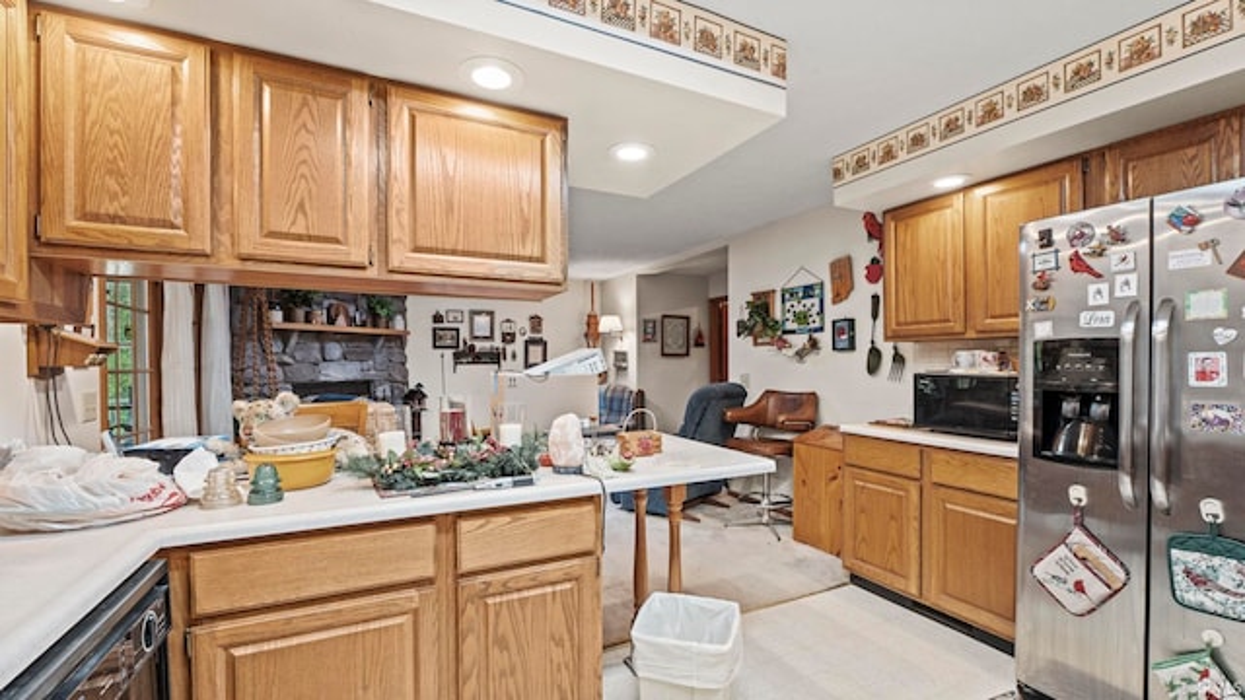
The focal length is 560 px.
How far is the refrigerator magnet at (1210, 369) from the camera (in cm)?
159.9
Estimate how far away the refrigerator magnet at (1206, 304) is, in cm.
160.9
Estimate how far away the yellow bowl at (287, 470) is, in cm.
163.8
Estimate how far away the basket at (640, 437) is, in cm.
224.6
